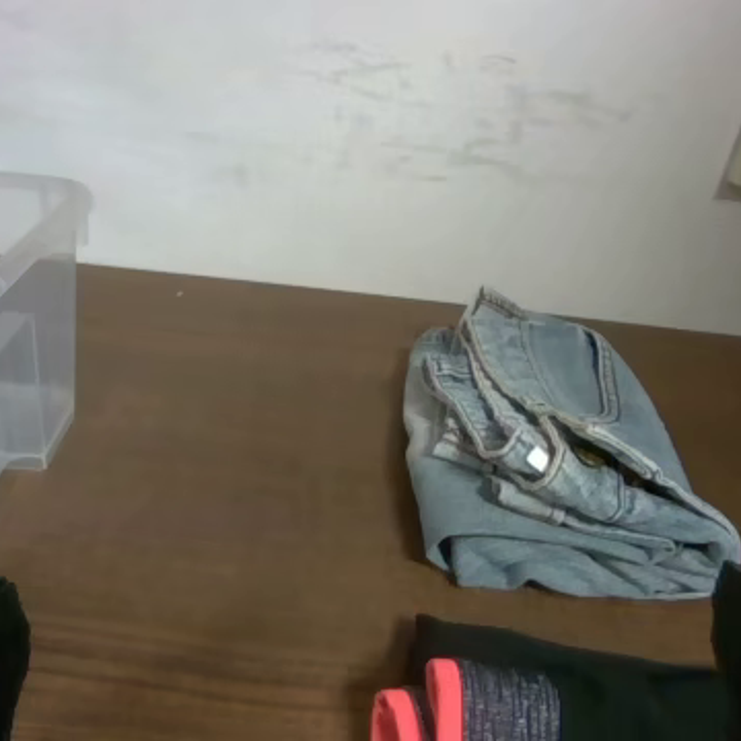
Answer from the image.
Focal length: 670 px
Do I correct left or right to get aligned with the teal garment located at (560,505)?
Right.
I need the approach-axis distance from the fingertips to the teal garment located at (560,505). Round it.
0.22 meters.
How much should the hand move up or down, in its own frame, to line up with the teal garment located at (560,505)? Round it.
Down by 0.14 meters.
